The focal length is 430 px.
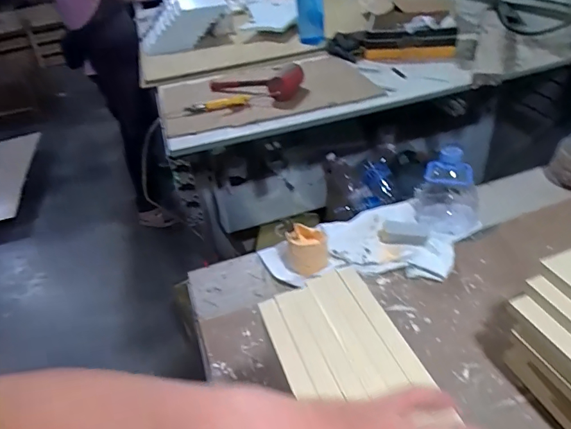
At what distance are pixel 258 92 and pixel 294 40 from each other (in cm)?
61.1

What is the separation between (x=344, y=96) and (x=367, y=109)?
19.6 centimetres

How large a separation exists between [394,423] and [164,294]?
77.04 inches

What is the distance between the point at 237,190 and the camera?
173.3 centimetres

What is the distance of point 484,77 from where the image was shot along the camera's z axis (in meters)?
1.235

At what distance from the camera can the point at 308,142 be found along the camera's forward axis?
1.749 meters

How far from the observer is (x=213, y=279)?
693mm

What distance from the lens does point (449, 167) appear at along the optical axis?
0.686 metres

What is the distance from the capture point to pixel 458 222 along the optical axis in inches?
28.05

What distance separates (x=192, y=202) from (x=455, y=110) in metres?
0.872

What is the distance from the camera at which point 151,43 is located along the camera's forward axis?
223.5 cm

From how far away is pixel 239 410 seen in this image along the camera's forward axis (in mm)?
224

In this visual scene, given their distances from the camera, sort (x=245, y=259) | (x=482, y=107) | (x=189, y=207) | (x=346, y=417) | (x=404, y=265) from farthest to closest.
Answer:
(x=482, y=107)
(x=189, y=207)
(x=245, y=259)
(x=404, y=265)
(x=346, y=417)

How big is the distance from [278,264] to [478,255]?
12.40 inches

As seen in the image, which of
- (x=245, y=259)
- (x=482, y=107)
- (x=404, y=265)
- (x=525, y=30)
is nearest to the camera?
(x=404, y=265)

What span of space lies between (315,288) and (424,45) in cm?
132.7

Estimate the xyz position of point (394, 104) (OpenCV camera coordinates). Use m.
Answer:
(0.320, -0.324, 1.269)

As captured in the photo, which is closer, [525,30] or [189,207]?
[189,207]

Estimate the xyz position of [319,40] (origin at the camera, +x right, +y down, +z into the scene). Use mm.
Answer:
(143, -737, 1832)

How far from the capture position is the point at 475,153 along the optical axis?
1.887 meters

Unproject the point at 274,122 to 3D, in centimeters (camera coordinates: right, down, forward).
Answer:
(-3.1, -26.4, 124.7)

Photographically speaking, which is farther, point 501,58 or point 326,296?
point 501,58

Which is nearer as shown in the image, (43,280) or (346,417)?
(346,417)
